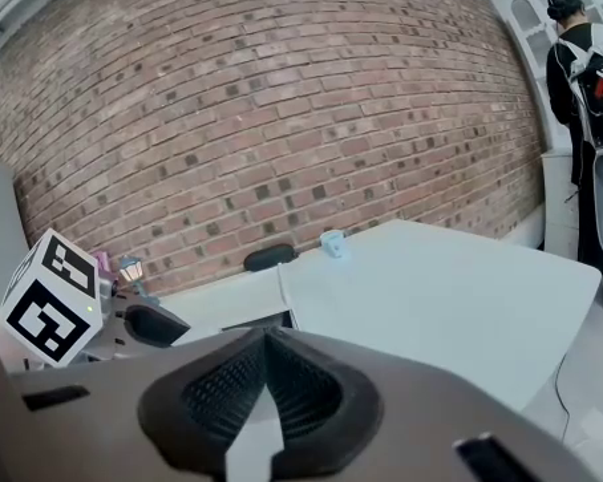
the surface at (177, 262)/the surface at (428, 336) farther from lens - the surface at (177, 262)
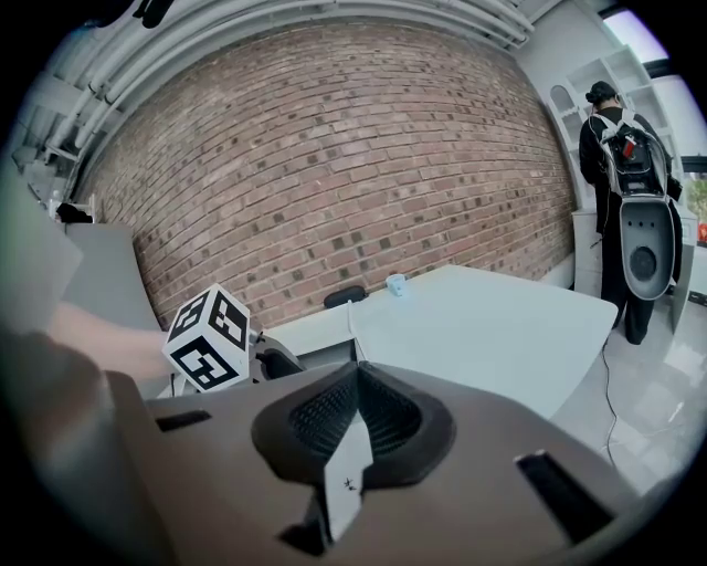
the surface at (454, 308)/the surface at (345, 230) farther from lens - the surface at (345, 230)
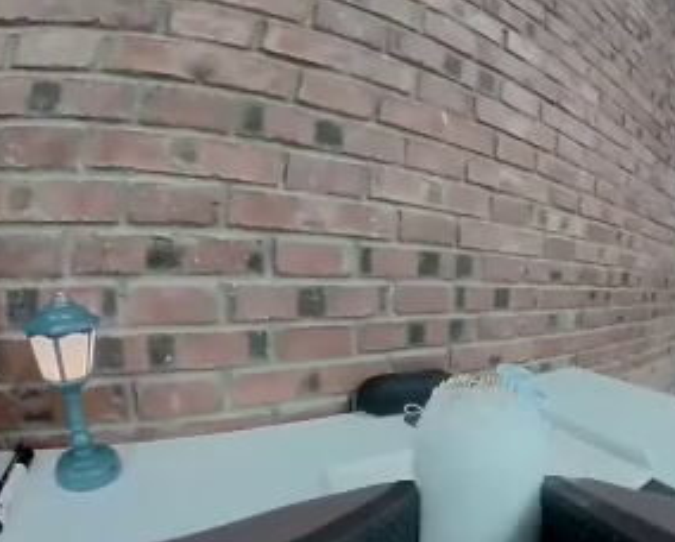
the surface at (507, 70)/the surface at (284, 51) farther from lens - the surface at (507, 70)
